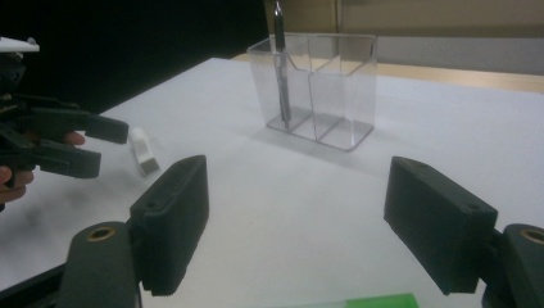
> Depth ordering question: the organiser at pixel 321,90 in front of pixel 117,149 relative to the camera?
yes
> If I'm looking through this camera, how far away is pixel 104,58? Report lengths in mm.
1030 mm
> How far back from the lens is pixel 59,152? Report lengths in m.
0.213 m
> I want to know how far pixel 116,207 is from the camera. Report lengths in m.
0.296 m
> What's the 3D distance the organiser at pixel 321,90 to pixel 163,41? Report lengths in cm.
113.8 cm
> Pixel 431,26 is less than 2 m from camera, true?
yes
